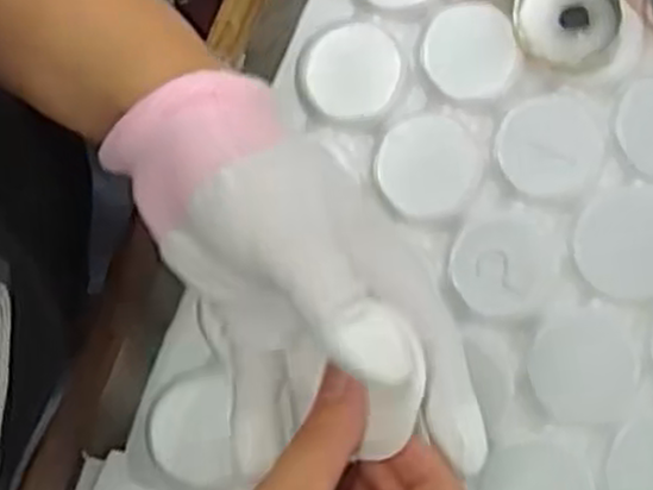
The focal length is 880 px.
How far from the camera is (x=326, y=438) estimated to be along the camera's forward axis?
289 millimetres

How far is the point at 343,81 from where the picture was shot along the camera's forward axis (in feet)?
1.29

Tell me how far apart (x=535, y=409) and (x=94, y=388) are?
0.38 m

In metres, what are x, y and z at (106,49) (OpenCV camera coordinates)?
(-0.076, -0.068, 0.306)

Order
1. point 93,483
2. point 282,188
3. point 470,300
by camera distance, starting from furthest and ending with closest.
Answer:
point 93,483, point 470,300, point 282,188

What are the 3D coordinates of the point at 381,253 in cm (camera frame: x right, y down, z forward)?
(1.9, 0.3, 29.7)

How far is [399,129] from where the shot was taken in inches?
15.36

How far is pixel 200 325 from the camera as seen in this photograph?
0.41 metres

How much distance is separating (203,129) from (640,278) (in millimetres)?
207

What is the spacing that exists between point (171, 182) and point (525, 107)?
16.9 cm

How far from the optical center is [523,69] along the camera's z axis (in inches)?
15.23

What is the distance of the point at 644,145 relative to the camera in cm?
38.2

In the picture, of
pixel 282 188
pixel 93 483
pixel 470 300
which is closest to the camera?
pixel 282 188

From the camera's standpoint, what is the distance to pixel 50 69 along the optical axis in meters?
0.31

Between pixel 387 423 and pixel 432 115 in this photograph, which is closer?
pixel 387 423

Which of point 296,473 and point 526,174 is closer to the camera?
point 296,473

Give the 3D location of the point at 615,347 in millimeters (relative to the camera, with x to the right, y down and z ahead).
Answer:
(126, 45, 379)

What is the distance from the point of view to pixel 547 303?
0.38 m

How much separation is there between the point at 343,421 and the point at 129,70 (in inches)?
5.52

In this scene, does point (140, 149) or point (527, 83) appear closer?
point (140, 149)

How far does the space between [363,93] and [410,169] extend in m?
0.04

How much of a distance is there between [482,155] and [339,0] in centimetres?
10.0

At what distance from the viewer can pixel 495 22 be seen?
1.274 ft
